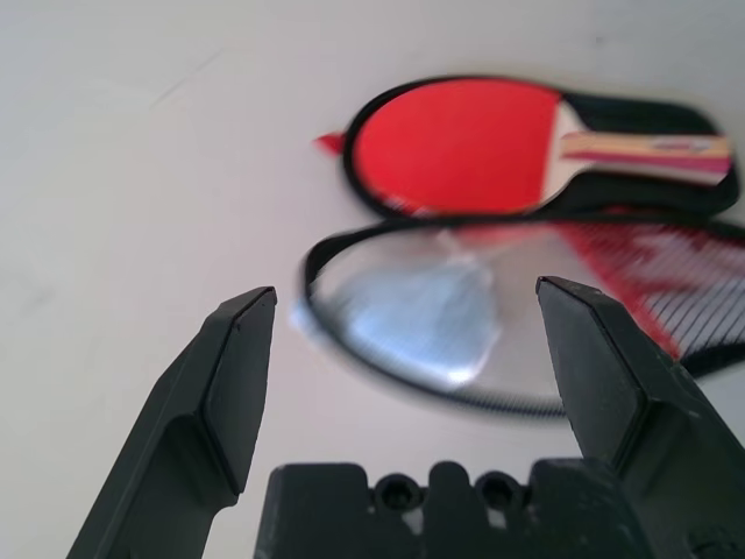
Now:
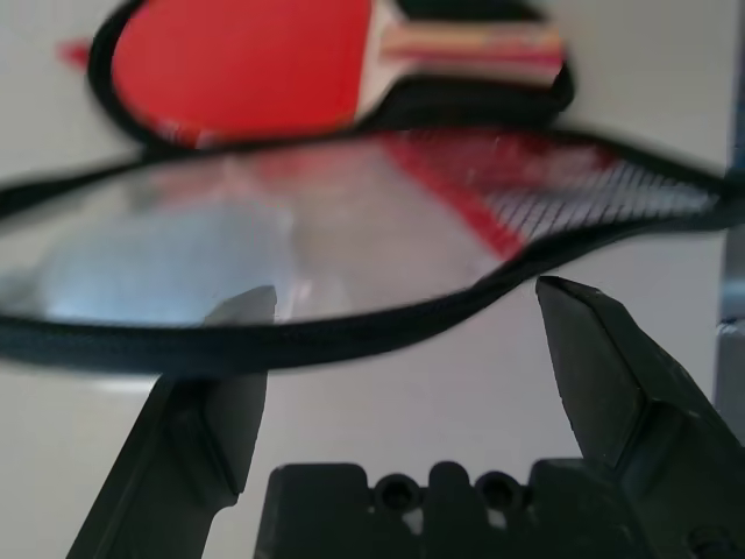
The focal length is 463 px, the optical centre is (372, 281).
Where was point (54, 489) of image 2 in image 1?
hidden
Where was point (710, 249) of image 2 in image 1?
out of view
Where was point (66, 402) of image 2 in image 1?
[312, 411]
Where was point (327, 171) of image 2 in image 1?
[500, 262]
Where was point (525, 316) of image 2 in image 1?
hidden
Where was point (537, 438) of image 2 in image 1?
hidden
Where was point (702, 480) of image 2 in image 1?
on the gripper
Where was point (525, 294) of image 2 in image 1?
hidden
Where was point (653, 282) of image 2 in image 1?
out of view
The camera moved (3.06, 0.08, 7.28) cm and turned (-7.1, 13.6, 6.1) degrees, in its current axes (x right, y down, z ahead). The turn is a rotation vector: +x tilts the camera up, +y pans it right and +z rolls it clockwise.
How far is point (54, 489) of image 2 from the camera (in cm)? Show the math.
Same point in image 1: hidden, so can't triangulate
Estimated depth: about 16.2 cm
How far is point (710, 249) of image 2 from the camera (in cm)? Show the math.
Same point in image 1: out of view, so can't triangulate
Estimated depth: about 22.0 cm
